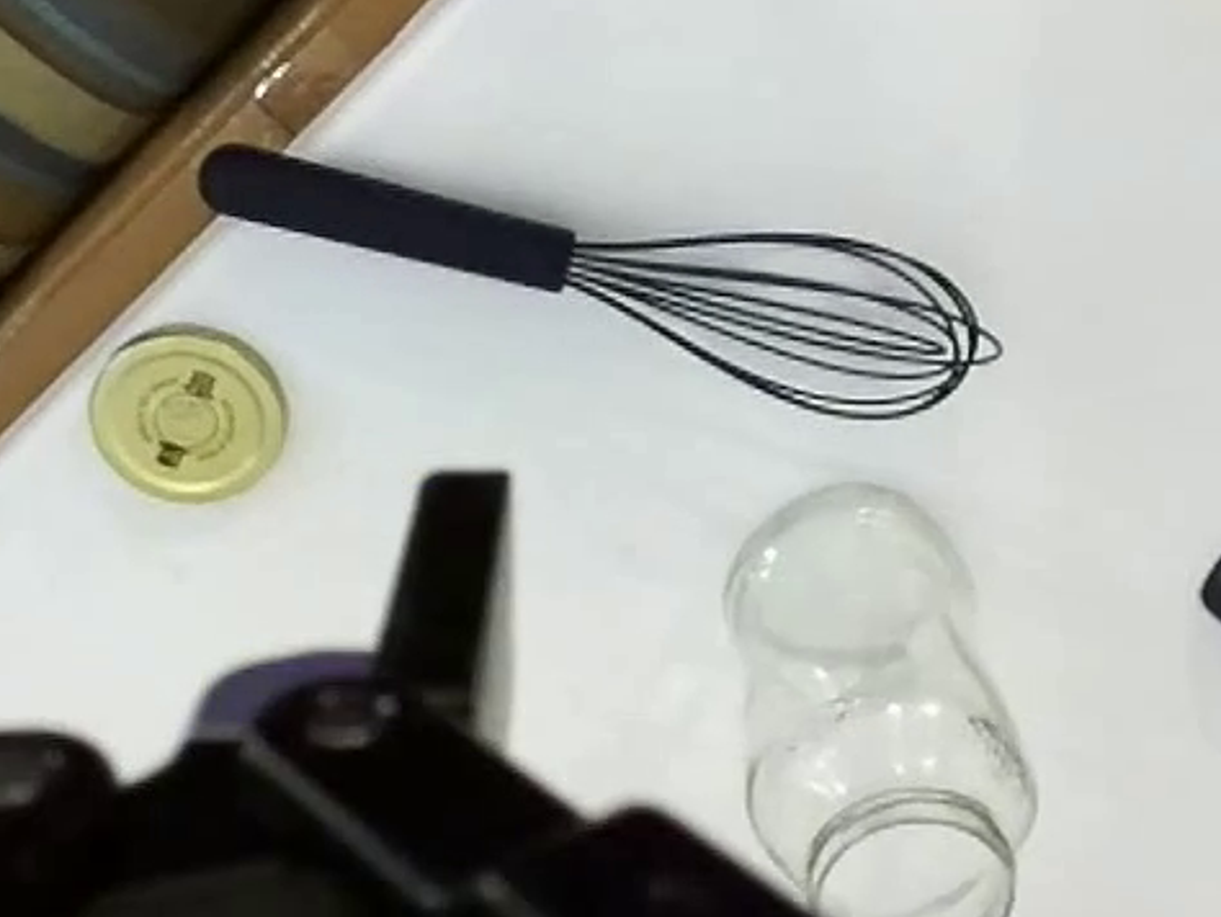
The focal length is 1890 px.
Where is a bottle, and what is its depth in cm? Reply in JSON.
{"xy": [879, 725], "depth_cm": 56.4}
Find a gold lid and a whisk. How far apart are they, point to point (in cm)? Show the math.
Gold lid: at (186, 410), depth ≈ 66.0 cm
Whisk: at (513, 243), depth ≈ 61.7 cm
Difference in the image plane ≈ 13.1 cm
Depth difference = 66.0 − 61.7 = 4.3 cm
Distance = √(difference in the image plane² + depth difference²) = √(13.1² + 4.3²) = 13.8 cm
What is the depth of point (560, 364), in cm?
65.8
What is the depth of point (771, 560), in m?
0.691
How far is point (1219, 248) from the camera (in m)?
0.649
